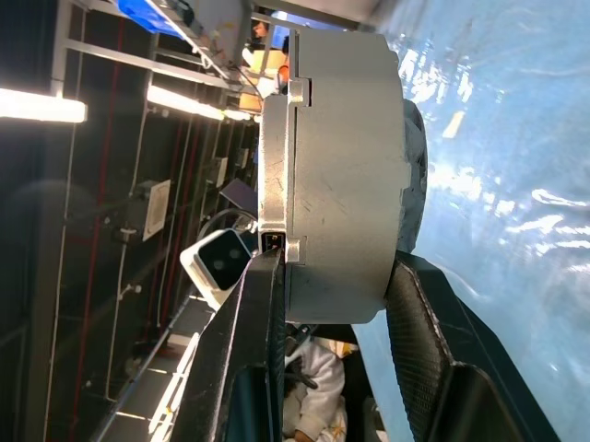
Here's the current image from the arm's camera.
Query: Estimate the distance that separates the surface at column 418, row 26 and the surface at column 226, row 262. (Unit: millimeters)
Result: 484 mm
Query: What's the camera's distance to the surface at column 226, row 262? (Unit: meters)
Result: 0.293 m
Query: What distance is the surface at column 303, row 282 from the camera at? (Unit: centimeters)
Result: 9.1 cm
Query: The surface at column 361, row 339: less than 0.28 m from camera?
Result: No
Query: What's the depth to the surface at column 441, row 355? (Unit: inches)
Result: 2.4 in
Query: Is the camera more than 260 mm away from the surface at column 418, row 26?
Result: Yes
